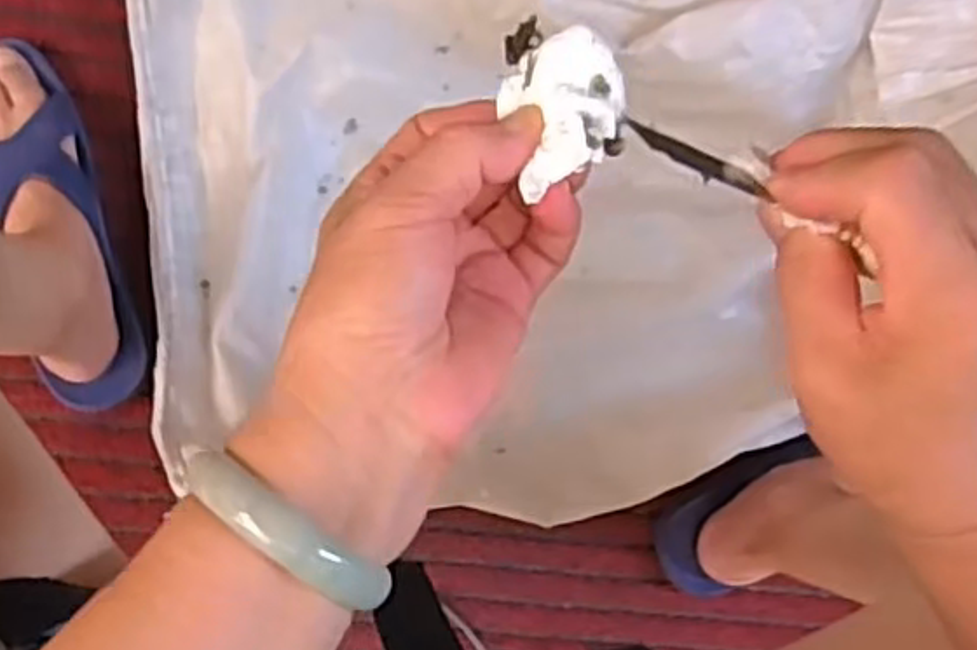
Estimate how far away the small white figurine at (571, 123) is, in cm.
32.7
